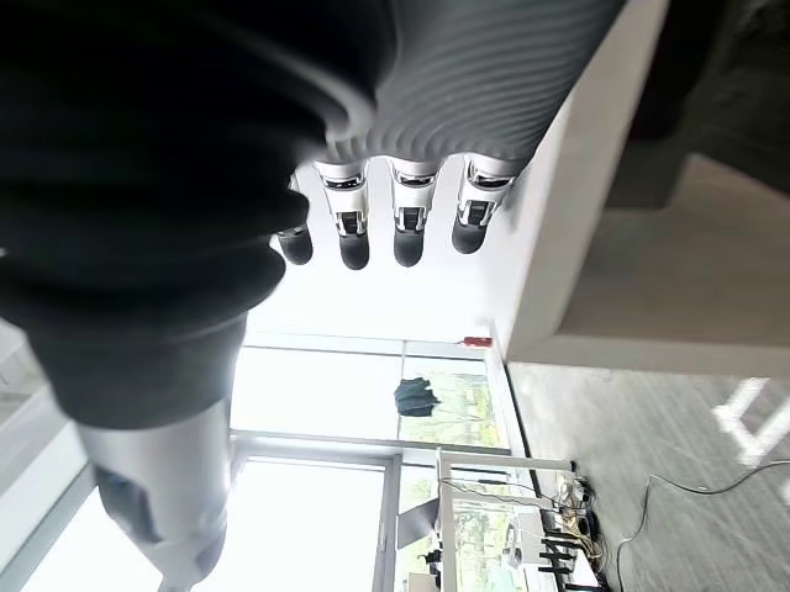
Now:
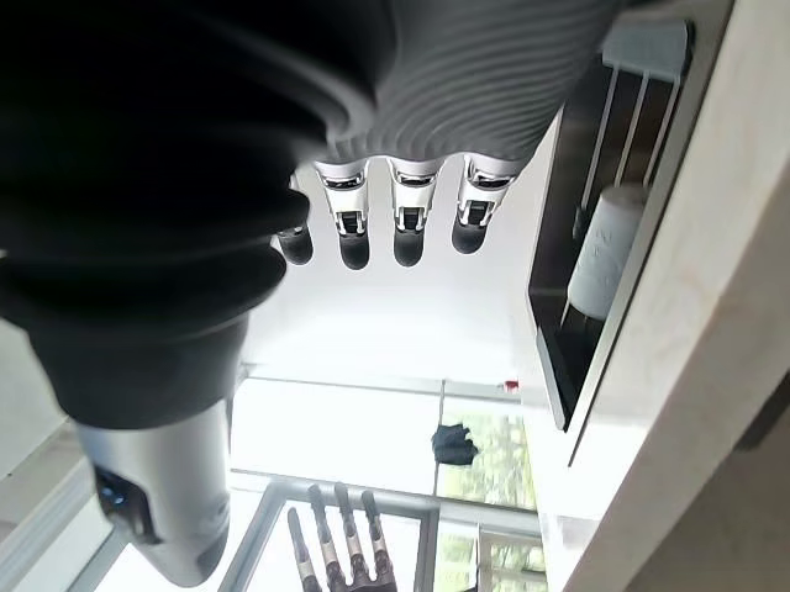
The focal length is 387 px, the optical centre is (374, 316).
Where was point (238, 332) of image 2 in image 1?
on the gripper
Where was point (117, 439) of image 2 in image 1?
on the gripper
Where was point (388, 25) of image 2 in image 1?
on the gripper
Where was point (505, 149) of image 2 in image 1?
on the gripper
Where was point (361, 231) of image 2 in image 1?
on the gripper
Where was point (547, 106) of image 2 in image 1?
on the gripper
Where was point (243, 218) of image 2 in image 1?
on the gripper
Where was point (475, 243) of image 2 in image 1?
on the gripper
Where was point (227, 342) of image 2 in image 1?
on the gripper
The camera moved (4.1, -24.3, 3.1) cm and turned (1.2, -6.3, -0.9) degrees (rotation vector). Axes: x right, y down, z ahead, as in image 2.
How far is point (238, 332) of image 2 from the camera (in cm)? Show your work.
Same point in image 1: it moves with the camera, so can't triangulate
Estimated depth ≈ 7.0 cm
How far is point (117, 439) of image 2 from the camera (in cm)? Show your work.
Same point in image 1: it moves with the camera, so can't triangulate
Estimated depth ≈ 6.5 cm
